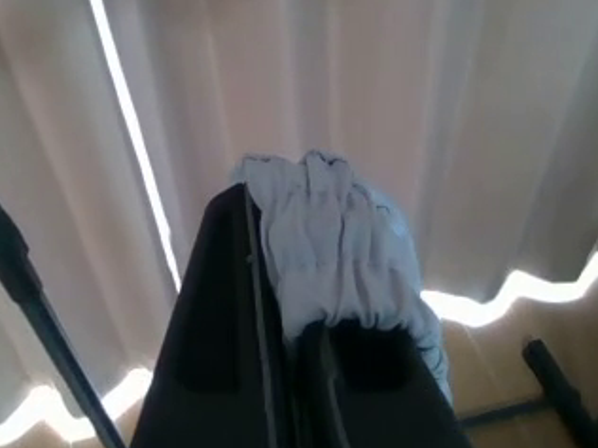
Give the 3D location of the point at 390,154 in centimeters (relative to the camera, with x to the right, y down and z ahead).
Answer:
(13.3, -10.5, 95.1)

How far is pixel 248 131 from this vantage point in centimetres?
85.6

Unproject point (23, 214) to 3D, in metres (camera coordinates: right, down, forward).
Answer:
(-0.399, -0.014, 0.853)

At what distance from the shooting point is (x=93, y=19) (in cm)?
67.6

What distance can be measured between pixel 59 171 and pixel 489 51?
1.987 ft

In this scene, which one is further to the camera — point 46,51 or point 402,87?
point 402,87

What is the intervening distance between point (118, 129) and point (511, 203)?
67.4 centimetres

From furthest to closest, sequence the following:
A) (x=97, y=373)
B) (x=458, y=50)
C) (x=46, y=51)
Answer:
(x=97, y=373)
(x=458, y=50)
(x=46, y=51)

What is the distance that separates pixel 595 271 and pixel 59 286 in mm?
1028

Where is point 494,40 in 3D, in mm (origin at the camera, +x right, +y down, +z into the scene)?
(254, -242, 854)

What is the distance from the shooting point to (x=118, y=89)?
2.462ft

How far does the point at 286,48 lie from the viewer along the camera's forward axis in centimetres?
77.5

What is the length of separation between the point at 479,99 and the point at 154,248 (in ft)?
1.75

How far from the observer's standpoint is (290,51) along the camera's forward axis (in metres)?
0.78

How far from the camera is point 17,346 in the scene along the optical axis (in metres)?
1.07

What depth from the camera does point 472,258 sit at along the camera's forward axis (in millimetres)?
1190

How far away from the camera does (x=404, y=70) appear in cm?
84.7

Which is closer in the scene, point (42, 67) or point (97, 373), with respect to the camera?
point (42, 67)

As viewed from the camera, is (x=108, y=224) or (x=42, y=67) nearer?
(x=42, y=67)

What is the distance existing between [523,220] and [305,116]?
491mm

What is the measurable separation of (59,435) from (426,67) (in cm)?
88.6

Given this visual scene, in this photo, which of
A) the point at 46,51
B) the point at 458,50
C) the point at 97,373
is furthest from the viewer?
the point at 97,373

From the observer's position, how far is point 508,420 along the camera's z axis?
44.82 inches
